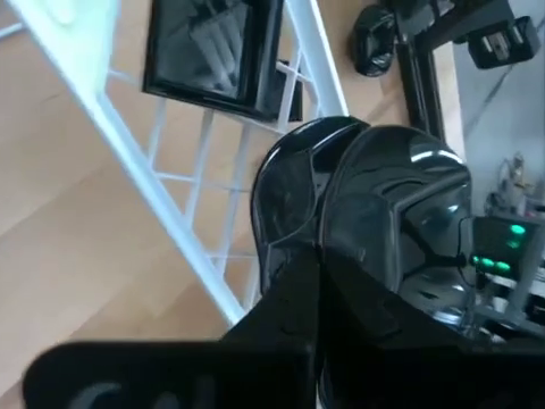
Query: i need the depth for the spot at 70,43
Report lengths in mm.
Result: 132 millimetres
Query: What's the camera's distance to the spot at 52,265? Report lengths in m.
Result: 0.26 metres
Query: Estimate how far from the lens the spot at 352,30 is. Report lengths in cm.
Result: 46 centimetres
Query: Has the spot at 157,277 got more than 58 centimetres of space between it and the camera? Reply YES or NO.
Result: NO
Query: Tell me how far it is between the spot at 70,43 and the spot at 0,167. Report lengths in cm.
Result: 14 centimetres
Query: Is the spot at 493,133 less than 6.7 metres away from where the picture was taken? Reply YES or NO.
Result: YES
